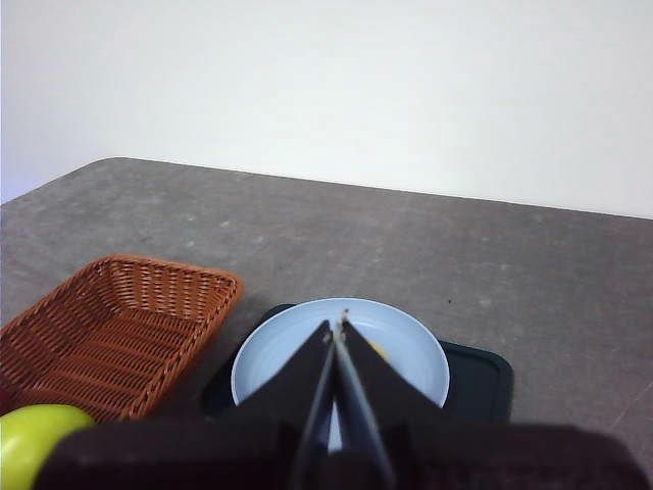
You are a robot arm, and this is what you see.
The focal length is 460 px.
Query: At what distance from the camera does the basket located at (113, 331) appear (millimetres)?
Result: 505 mm
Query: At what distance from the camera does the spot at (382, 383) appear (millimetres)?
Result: 92 mm
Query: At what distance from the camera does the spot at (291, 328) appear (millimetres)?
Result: 482 mm
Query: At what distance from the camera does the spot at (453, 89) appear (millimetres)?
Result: 694 mm
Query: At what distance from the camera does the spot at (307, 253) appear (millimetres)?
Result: 644 mm
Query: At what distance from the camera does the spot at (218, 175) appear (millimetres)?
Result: 896 mm
